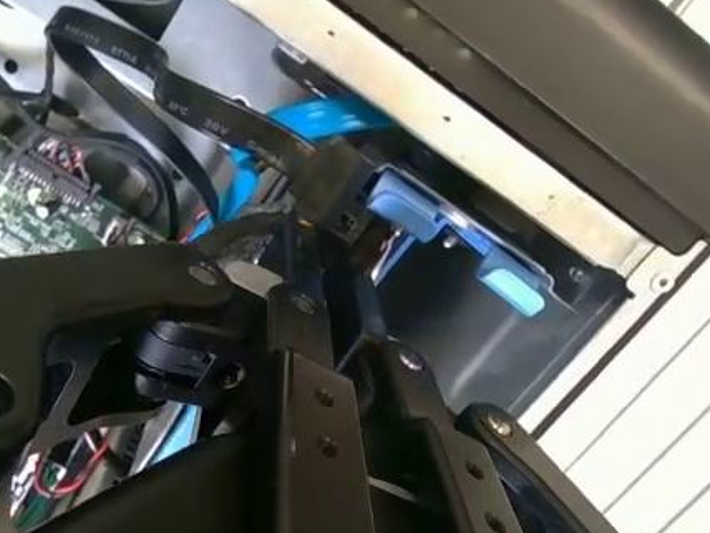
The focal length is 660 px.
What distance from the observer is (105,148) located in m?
0.271

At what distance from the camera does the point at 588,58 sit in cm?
13.5

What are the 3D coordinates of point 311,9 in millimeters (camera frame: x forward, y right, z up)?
(127, -9, 49)

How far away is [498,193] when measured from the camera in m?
0.143

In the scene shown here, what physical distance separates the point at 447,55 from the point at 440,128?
0.046ft

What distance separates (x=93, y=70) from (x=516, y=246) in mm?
123

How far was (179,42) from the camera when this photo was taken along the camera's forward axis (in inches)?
7.62

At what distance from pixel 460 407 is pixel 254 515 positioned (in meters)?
0.131

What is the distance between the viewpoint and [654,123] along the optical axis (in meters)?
0.141

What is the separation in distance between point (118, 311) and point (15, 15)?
0.234 m

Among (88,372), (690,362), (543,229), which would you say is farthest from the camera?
(690,362)

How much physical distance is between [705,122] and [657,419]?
259 mm

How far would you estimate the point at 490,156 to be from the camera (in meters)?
0.139

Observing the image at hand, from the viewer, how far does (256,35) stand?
0.638ft

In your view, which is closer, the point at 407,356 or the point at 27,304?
the point at 27,304

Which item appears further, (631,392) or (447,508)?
(631,392)

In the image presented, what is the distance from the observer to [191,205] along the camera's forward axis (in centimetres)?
29.0

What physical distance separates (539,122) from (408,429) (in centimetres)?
7.0

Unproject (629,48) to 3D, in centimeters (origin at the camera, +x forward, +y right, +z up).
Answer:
(13.7, 5.4, 4.3)

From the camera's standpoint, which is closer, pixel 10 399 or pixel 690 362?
pixel 10 399

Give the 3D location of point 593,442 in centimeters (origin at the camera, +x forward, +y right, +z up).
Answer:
(36.1, 12.7, -9.5)

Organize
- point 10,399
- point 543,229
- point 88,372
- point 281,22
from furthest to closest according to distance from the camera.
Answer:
point 543,229 → point 281,22 → point 88,372 → point 10,399

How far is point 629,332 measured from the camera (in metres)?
0.161
